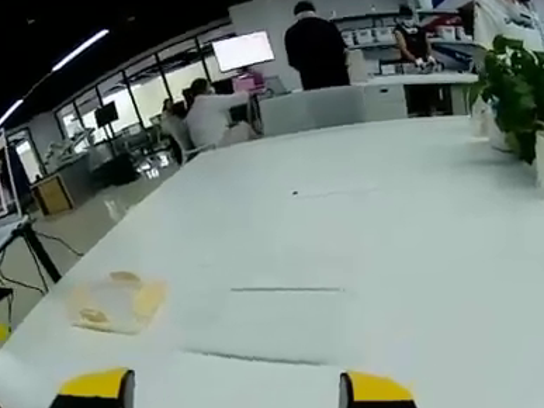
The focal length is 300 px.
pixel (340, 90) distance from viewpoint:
1.09m.
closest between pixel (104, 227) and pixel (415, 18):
Pixel (104, 227).
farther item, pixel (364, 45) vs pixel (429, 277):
Pixel (364, 45).
